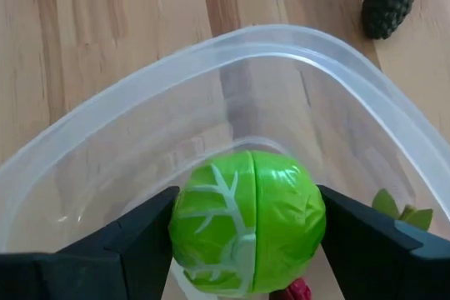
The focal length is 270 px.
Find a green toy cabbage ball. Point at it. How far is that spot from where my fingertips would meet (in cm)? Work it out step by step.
Where the fingertips would meet: pixel (250, 197), depth ≈ 10.9 cm
Green toy cabbage ball: pixel (248, 221), depth ≈ 7.4 cm
Forward = object depth - fingertip depth = 7.4 - 10.9 = -3.5 cm
Right of the fingertips ≈ -0.4 cm
Down from the fingertips ≈ 0.1 cm
Total distance = √(forward² + right² + down²) = √((-3.5)² + (-0.4)² + 0.1²) = 3.5 cm
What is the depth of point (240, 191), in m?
0.077
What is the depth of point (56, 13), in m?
0.152
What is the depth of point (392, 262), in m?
0.062
